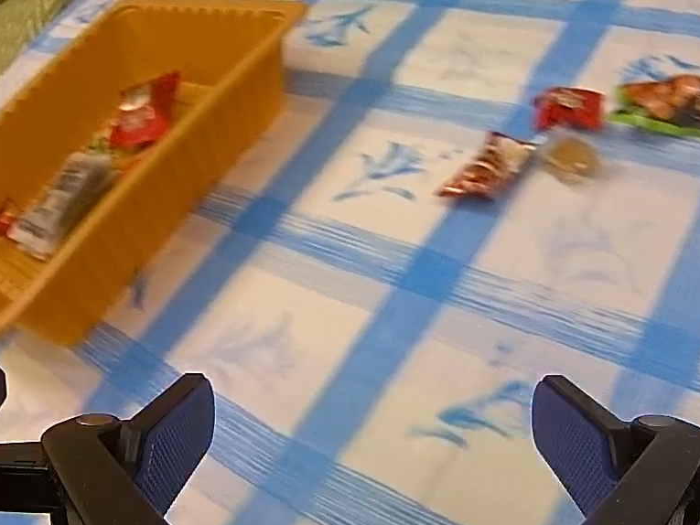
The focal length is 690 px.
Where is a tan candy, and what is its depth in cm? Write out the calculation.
Location: (573, 158)
Edges: (546, 142), (596, 176)
Apparent size = √((596 − 546)² + (176 − 142)²) = 60 px
True size ≈ 3.0 cm
Depth = focal length × true size ÷ apparent size = 690 × 3.0 ÷ 60 = 34.5 cm
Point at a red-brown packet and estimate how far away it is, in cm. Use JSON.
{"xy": [484, 166], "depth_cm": 33.2}
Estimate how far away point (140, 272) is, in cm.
38.1
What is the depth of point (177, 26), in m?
0.48
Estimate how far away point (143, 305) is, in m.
0.36
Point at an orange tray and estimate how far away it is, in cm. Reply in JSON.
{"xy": [246, 101], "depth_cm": 40.4}
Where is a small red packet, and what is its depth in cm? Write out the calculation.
Location: (568, 106)
Edges: (534, 109), (603, 109)
Apparent size = 603 − 534 = 69 px
True size ≈ 3.7 cm
Depth = focal length × true size ÷ apparent size = 690 × 3.7 ÷ 69 = 37.0 cm
